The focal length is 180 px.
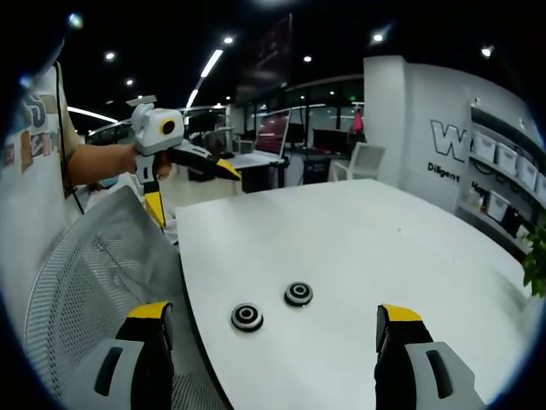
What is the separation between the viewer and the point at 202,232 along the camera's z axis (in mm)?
428

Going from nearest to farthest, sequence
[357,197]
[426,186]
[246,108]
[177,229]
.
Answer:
[177,229] < [357,197] < [426,186] < [246,108]

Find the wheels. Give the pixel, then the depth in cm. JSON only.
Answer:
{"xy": [246, 317], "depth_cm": 21.2}

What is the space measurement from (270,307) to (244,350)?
8.2 cm

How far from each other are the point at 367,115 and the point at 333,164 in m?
0.85

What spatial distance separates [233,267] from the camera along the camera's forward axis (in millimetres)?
325

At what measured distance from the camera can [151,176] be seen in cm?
21.2

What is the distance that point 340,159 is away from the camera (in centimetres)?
198.6

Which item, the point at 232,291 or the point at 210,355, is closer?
the point at 210,355

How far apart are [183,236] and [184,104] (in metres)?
4.96

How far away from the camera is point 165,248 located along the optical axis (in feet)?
1.05

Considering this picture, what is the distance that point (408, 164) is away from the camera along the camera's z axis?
5.877ft

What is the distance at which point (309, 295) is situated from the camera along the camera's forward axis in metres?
0.25

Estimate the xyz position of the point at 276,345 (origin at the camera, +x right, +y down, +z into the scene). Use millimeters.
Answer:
(2, 167, 192)

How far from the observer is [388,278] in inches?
11.70

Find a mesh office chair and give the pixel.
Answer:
(94, 274)

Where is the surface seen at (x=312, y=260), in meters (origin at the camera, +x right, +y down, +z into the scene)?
(0.076, 0.089, 0.352)

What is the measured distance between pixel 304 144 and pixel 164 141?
9.393 feet

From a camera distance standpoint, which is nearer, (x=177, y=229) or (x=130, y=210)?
(x=130, y=210)
